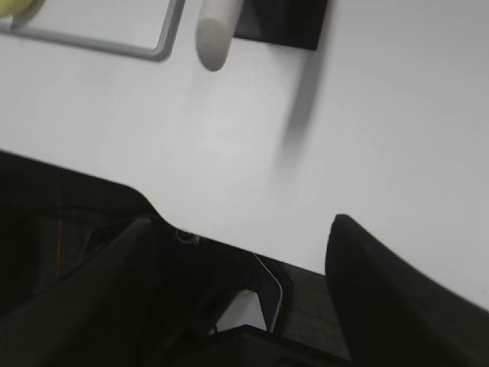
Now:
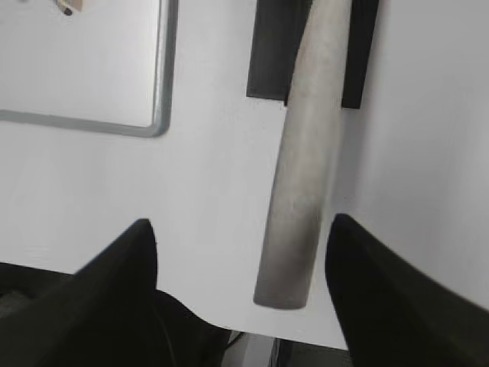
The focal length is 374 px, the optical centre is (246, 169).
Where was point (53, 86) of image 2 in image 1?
[91, 14]
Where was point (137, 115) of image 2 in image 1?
[148, 38]
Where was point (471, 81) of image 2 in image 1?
[404, 37]
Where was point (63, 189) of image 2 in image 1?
[74, 94]
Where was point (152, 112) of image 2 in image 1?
[159, 37]
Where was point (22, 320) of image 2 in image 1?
on the gripper
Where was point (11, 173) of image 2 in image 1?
[38, 78]
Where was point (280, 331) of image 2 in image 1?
[228, 240]
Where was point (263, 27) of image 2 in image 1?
out of view
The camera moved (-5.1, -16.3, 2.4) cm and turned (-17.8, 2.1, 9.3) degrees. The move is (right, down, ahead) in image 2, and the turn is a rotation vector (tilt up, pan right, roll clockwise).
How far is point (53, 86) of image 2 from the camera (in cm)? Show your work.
Same point in image 1: (91, 14)
Lens distortion: small
Without the rotation = (91, 14) rotated by (17.8, -2.1, -9.3) degrees = (3, -115)
Disparity in y = -115 − 86 = -201 px
Pixels from centre = -115 − 169 = -284 px
Depth = (focal length × move down − pixels from centre × move ahead) / disparity = (374 × (-16.3) − (-284) × 2.4) / (-201) = (-6096.2 − (-681.6)) / (-201) = -5414.6 / (-201) = 26.9 cm
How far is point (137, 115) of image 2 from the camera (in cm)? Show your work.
Same point in image 1: (148, 38)
Lens distortion: small
Without the rotation = (148, 38) rotated by (17.8, -2.1, -9.3) degrees = (80, -92)
Disparity in y = -92 − 115 = -207 px
Pixels from centre = -92 − 169 = -261 px
Depth = (focal length × move down − pixels from centre × move ahead) / disparity = (374 × (-16.3) − (-261) × 2.4) / (-207) = (-6096.2 − (-626.4)) / (-207) = -5469.8 / (-207) = 26.4 cm
